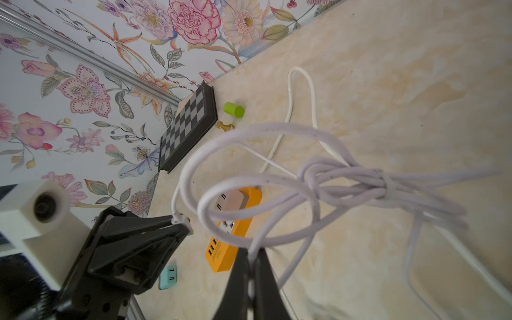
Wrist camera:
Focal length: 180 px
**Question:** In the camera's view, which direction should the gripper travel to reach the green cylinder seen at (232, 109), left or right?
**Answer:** Left.

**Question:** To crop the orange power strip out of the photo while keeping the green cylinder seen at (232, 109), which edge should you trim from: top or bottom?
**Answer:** Bottom.

